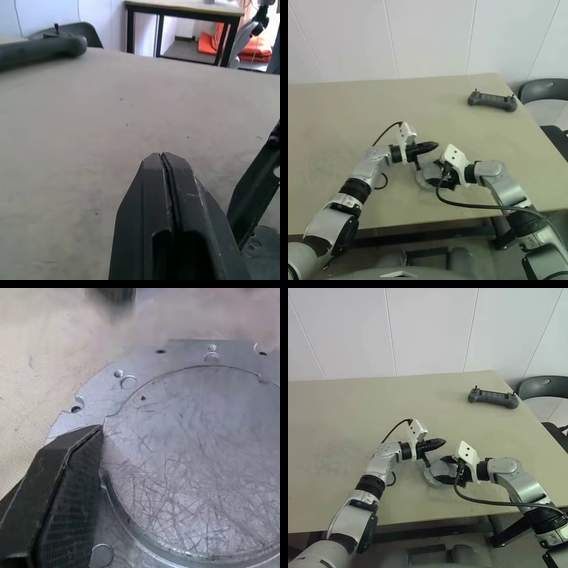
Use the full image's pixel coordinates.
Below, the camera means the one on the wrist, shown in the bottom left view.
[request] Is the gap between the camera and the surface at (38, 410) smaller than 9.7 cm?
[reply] No.
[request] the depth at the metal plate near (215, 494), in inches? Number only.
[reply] 3.8
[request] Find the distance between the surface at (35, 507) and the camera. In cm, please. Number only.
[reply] 6.8
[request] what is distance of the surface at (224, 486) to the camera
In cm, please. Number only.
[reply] 9.7
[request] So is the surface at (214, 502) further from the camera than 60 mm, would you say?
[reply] Yes.
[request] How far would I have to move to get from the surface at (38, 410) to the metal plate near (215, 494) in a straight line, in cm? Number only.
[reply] 9.3
